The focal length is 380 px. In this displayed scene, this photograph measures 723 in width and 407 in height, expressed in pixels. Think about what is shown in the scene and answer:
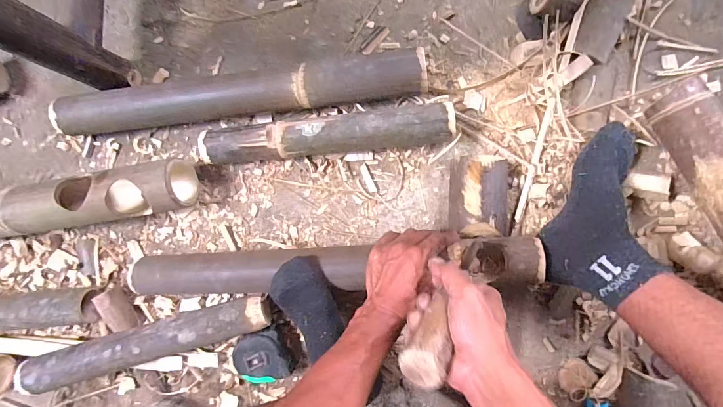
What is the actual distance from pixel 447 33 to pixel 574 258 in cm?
36.9

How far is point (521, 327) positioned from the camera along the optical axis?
546 mm

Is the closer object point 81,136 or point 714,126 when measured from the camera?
point 714,126

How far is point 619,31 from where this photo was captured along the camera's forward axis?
53.5 centimetres

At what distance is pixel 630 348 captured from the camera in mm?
527

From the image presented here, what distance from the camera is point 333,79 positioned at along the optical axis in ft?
1.713

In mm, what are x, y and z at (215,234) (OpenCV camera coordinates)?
(-236, 50, 610)

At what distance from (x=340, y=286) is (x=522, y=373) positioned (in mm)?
254

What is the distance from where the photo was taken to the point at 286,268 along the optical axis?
1.642 ft

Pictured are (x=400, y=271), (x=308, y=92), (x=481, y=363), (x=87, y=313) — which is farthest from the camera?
(x=87, y=313)

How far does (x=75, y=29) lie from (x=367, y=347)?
575 mm

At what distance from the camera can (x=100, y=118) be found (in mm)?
548

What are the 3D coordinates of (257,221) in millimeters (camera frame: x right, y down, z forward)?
(-167, 29, 605)

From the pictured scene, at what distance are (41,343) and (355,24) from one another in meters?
0.731

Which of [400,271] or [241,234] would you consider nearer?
[400,271]

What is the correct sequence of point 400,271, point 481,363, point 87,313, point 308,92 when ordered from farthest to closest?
point 87,313
point 308,92
point 400,271
point 481,363

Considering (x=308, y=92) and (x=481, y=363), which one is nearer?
(x=481, y=363)

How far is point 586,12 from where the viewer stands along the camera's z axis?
54.1 cm

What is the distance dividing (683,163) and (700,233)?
0.353 feet

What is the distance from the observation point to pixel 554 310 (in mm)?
539

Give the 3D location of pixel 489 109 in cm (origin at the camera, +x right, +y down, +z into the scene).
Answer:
(19.0, -13.9, 56.3)

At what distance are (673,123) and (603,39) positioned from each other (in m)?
0.148

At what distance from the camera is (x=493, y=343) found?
323 millimetres
